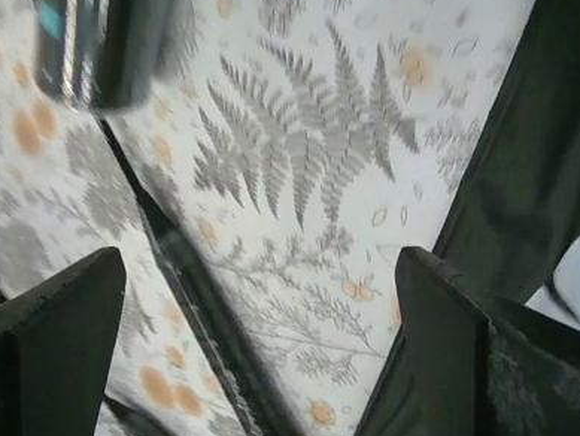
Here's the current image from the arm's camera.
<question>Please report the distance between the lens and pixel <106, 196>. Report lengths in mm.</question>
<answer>Estimated at 431 millimetres.</answer>
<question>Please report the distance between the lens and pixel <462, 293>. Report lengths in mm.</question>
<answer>Estimated at 110 millimetres.</answer>
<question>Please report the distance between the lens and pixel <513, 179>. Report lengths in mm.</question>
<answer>Estimated at 228 millimetres.</answer>
